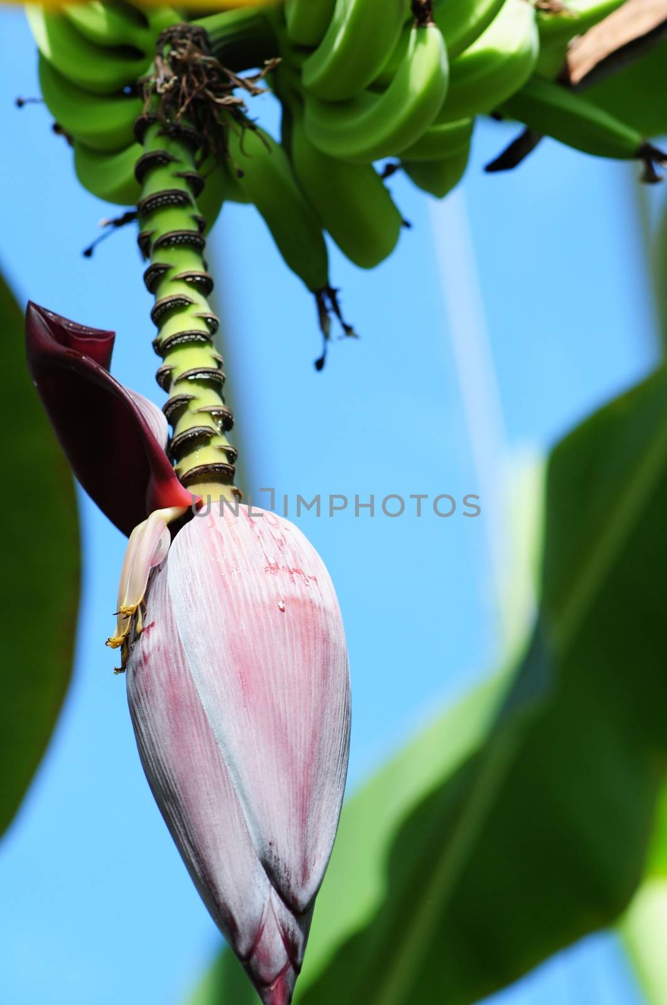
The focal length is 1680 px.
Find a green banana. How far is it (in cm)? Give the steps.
Pixel: (280, 205)
Endpoints: (244, 130), (324, 287)
Apparent size = sqrt((324 - 244)**2 + (287 - 130)**2) = 176 px
True size ~ 9.0 cm
Depth = focal length * true size / apparent size = 1680 * 9.0 / 176 = 85.9 cm
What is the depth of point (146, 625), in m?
0.628
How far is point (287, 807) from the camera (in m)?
0.599
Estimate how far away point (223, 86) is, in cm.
77.6
